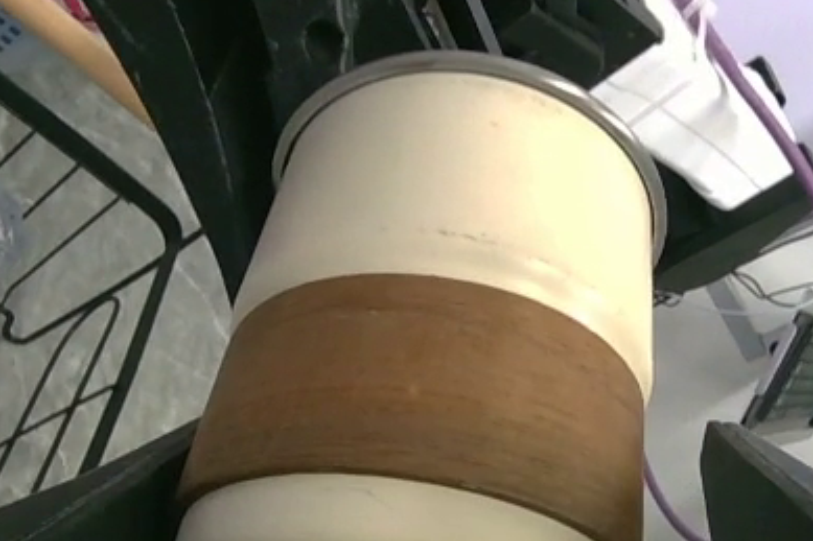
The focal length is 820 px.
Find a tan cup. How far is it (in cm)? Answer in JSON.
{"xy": [410, 489], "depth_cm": 9.4}
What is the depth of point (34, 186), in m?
0.577
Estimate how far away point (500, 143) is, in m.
0.125
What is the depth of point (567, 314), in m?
0.113
